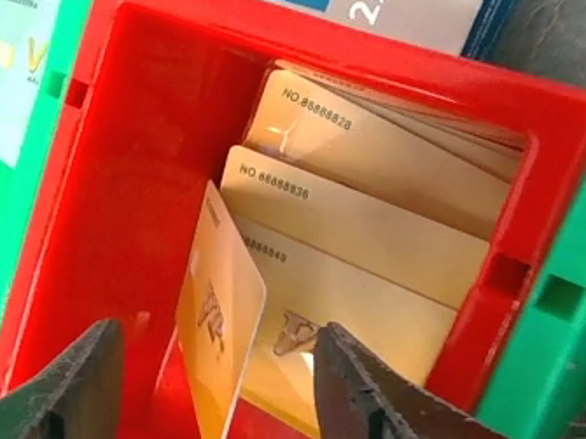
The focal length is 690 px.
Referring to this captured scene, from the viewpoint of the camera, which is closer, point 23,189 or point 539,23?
point 23,189

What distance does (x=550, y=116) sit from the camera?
0.416 feet

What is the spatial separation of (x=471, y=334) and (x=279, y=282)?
90 millimetres

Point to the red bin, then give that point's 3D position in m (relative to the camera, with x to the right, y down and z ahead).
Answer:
[126, 172], at (-0.048, -0.013, 0.193)

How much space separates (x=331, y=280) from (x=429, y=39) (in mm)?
72

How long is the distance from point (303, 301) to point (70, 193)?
0.08 meters

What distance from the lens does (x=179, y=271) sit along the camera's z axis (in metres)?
0.23

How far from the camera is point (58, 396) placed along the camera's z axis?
0.10 m

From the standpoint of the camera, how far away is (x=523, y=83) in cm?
12.9

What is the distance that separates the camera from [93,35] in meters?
0.17

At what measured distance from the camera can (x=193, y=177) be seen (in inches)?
8.63

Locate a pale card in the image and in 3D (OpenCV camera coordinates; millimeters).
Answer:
[21, 67], at (-104, -58, 257)

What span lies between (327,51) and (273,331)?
0.10m

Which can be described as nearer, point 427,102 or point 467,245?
point 427,102

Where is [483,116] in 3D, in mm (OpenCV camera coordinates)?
(35, -19, 132)

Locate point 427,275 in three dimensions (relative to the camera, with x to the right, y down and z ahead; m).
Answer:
(0.036, 0.016, 0.191)

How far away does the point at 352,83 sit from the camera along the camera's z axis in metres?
0.15

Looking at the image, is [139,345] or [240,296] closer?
[240,296]

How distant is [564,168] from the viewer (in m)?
0.13
